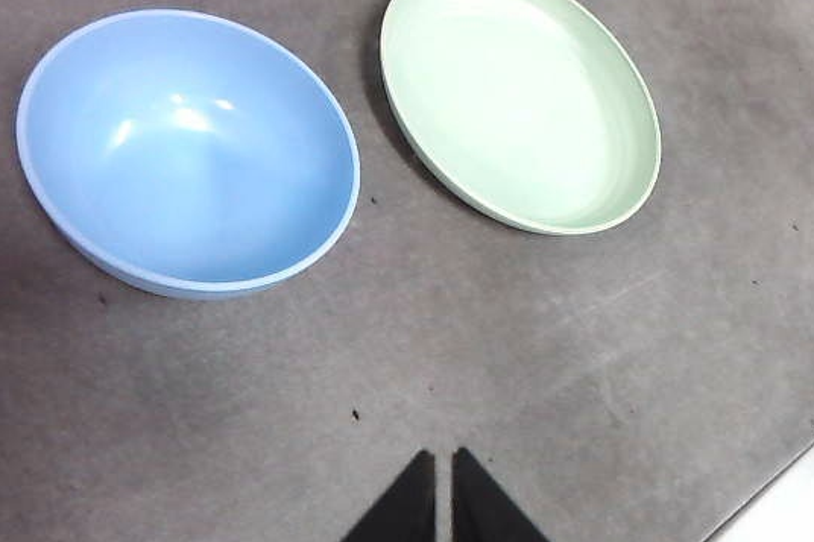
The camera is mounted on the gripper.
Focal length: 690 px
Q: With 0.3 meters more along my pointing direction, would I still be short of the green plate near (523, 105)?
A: yes
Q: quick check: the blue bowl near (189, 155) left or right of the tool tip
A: left
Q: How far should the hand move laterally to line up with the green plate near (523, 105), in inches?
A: right 2.0 inches
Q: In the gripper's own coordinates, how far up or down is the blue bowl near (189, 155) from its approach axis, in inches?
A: up 0.9 inches
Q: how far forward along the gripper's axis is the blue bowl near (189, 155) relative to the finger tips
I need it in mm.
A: 232 millimeters
